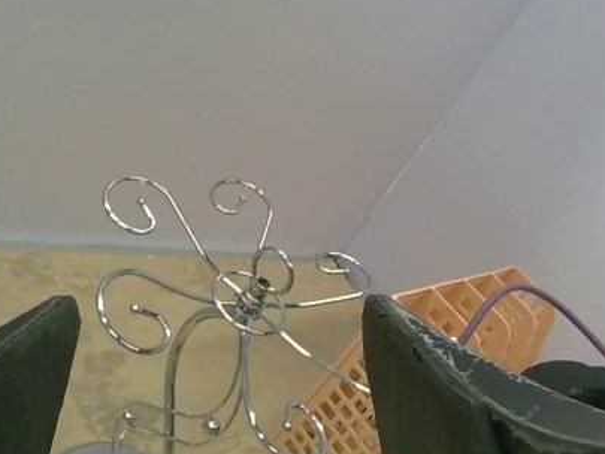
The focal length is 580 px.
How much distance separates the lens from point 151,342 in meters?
0.762

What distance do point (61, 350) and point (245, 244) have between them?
0.917 metres

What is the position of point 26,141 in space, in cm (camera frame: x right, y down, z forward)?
(-34.2, -10.6, 68.8)

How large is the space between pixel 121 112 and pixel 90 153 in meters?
0.072

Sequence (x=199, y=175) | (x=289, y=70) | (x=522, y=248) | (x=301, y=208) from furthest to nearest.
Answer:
(x=301, y=208)
(x=522, y=248)
(x=199, y=175)
(x=289, y=70)

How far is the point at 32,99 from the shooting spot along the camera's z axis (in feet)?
2.146

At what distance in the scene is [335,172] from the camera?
1.027 meters

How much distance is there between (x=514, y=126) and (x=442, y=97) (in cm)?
13.1

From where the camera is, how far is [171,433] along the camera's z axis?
0.485 meters

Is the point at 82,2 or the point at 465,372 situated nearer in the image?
the point at 465,372

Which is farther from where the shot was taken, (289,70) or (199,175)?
(199,175)

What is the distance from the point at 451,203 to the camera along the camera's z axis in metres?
1.042

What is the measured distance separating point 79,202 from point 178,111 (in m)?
0.192

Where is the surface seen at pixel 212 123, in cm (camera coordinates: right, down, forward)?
(-12.8, -14.7, 81.4)

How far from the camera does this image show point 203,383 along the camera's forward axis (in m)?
0.758

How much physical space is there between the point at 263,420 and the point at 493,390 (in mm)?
716

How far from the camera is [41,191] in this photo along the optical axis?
751 millimetres

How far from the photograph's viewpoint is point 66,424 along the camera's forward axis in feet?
1.998

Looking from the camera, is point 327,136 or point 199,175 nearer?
point 199,175

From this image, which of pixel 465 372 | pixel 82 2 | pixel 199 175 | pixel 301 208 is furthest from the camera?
pixel 301 208

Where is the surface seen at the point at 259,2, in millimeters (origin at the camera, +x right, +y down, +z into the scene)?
(-54, -281, 714)

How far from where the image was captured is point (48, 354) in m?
0.122

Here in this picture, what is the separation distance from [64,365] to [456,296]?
644 millimetres
